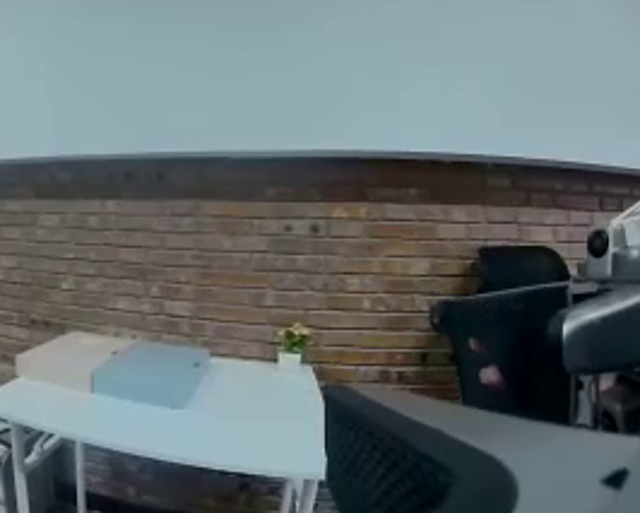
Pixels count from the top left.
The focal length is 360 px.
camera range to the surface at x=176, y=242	46.0 inches
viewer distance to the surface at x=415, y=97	44.4 inches
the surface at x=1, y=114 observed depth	35.7 inches
